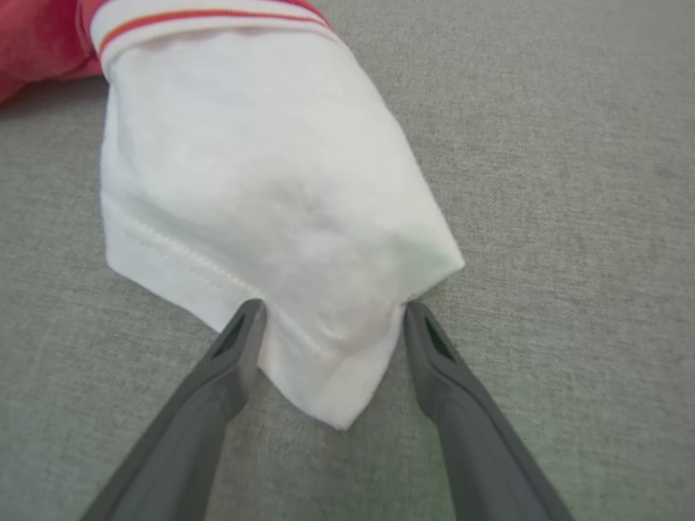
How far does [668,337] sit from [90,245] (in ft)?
0.587

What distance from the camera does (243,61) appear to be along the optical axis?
0.303 ft

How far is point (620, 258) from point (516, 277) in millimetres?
35

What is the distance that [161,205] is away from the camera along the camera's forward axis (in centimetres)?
8.9

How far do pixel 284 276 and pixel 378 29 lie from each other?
0.160m

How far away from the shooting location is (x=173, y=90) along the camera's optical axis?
93mm

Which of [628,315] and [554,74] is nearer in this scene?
[628,315]

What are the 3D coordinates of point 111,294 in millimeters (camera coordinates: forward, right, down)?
(107, -73, 11)

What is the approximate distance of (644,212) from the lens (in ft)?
0.395

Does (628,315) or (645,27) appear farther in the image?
(645,27)

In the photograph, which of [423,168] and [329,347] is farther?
[423,168]

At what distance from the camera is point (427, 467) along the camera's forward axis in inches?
3.45

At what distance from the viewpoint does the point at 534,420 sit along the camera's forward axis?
9.1 cm

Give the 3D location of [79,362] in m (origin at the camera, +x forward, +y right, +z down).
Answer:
(0.099, -0.077, 0.030)

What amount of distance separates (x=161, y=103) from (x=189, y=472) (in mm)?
88

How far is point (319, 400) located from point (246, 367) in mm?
21

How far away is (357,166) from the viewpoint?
0.085 meters

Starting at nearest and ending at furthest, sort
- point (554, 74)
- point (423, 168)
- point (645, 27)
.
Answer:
1. point (423, 168)
2. point (554, 74)
3. point (645, 27)

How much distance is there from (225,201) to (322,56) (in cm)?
4.8

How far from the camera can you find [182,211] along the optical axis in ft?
0.288

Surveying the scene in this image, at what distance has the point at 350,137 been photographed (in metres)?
0.087

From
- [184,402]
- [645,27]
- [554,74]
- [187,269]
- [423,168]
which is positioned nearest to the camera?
[184,402]

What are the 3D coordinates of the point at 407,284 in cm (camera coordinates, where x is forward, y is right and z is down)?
(9.1, 1.5, 0.6)
